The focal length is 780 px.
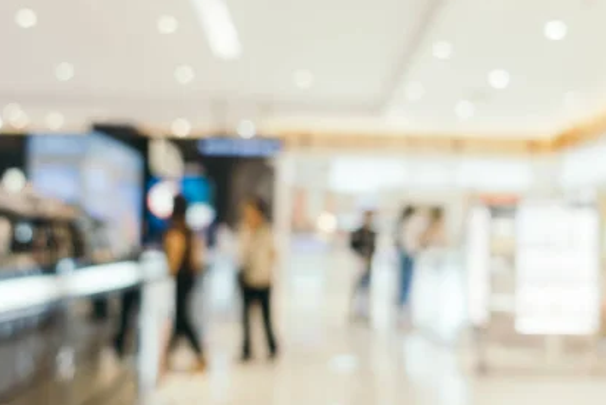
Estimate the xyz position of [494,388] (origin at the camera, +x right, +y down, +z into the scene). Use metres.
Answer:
(1.46, 1.41, 5.86)

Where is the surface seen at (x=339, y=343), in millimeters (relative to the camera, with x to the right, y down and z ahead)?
(392, 1531, 8405)

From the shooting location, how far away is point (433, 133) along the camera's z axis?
50.0ft

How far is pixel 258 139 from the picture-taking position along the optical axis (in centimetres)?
1230

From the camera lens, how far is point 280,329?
970 cm

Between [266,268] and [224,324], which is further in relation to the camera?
[224,324]

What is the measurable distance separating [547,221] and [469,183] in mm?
8944

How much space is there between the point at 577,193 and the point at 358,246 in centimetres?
544

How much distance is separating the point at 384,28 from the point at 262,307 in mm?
3151

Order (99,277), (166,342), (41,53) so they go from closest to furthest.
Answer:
(99,277), (166,342), (41,53)

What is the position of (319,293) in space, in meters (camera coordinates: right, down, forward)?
(0.32, 1.69, 14.40)

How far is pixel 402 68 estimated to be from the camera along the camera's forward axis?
377 inches

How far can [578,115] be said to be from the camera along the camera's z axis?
42.8 ft

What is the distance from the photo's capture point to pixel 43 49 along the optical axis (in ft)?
31.1

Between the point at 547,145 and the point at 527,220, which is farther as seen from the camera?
the point at 547,145

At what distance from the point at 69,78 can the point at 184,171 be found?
251 cm

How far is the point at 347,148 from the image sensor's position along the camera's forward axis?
15.1m

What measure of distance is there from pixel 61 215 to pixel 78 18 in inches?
183

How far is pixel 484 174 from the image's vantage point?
1545cm

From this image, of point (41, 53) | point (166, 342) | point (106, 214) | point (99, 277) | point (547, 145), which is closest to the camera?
point (99, 277)

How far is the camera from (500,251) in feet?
22.2

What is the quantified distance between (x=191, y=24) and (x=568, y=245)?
433cm

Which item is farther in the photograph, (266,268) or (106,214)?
(266,268)
